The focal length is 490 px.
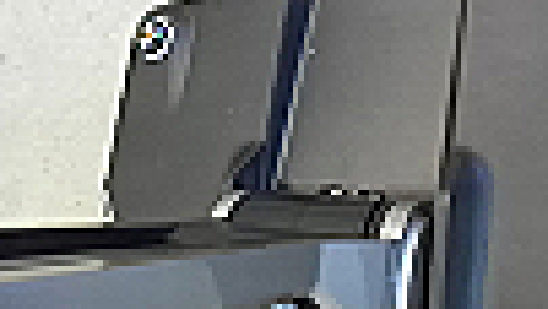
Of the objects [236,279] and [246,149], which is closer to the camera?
[236,279]

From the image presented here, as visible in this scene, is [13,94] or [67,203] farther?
[13,94]

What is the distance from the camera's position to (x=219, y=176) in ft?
1.752

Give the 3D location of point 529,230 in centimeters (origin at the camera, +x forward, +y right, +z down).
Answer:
(35.4, 19.5, 5.8)

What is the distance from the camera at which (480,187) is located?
373 millimetres

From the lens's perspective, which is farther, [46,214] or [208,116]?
[46,214]

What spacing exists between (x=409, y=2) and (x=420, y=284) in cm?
31.1

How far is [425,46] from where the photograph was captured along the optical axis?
48.8 cm

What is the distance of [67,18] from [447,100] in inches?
37.31

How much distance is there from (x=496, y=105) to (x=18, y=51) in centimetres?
114.3

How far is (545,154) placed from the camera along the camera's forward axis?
0.364 m

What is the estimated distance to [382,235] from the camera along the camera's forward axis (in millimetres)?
330

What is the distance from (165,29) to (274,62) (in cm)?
15.4

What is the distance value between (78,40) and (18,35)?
0.205 meters

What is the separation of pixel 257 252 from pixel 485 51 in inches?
11.55

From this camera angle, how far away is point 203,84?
0.576 meters

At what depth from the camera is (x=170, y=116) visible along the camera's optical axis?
1.943 ft

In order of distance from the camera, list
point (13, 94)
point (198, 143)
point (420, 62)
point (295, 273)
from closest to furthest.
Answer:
1. point (295, 273)
2. point (420, 62)
3. point (198, 143)
4. point (13, 94)

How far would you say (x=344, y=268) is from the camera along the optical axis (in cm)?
29.0

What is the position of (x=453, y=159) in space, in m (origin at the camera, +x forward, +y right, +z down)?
(0.394, 0.149, 0.004)

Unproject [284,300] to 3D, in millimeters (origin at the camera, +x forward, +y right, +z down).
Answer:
(253, 6, 77)

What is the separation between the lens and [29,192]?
115.7 centimetres

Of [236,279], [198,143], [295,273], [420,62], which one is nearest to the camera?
[236,279]
